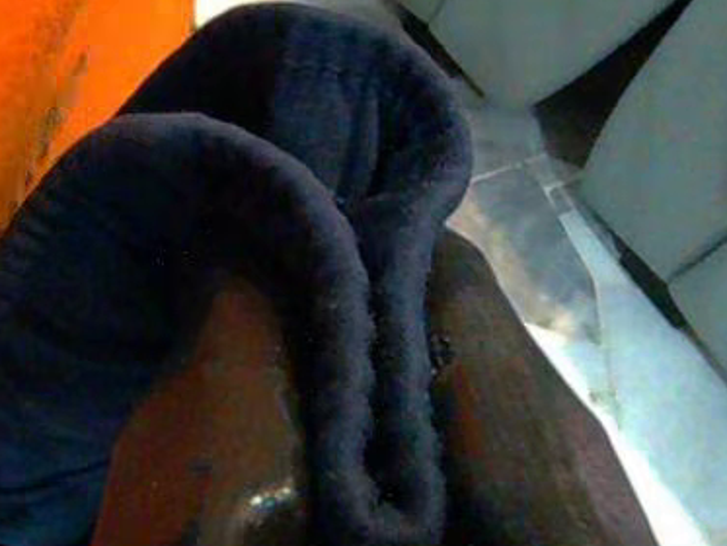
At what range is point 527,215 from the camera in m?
1.01

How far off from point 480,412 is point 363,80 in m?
0.04

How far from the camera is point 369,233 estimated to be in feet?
0.25

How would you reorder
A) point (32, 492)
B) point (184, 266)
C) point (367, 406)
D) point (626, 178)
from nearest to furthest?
point (367, 406) → point (184, 266) → point (32, 492) → point (626, 178)

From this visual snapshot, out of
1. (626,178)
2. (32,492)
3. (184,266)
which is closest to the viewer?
(184,266)

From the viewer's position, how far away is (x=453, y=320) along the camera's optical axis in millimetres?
71

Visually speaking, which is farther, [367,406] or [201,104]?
[201,104]

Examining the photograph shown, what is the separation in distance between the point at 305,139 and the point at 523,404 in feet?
0.13

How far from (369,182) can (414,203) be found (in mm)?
13

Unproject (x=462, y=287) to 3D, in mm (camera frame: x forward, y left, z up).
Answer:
(75, -9, -1)

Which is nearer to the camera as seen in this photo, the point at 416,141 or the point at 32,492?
the point at 416,141

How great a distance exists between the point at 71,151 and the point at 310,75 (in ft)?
0.09

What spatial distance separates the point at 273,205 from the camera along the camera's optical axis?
0.07 meters

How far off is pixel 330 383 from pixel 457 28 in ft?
3.20

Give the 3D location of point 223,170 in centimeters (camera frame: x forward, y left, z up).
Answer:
(7.7, 1.4, 1.0)

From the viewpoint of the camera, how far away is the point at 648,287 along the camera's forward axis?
39.92 inches

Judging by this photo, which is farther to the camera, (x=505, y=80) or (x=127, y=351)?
(x=505, y=80)

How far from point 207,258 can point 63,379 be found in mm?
39

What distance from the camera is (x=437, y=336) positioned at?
70 mm

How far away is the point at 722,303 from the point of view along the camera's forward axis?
0.90m

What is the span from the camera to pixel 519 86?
96.2 centimetres

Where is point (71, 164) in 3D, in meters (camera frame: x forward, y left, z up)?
(0.085, 0.033, 0.012)

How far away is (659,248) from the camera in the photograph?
3.099 ft
